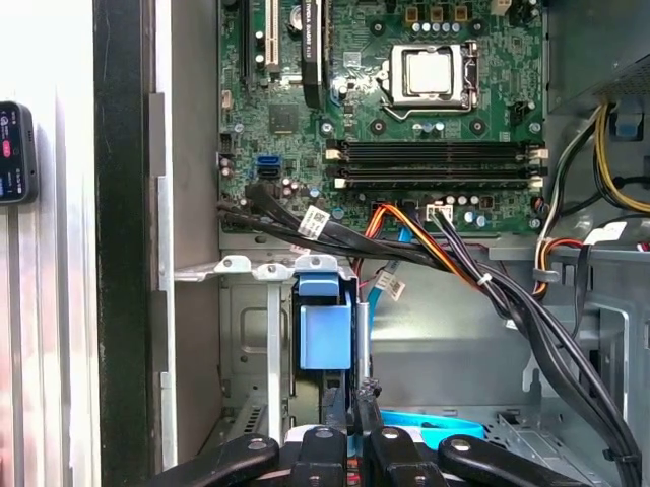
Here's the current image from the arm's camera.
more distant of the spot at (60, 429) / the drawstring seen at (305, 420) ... Not in view.
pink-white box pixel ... Not in frame.
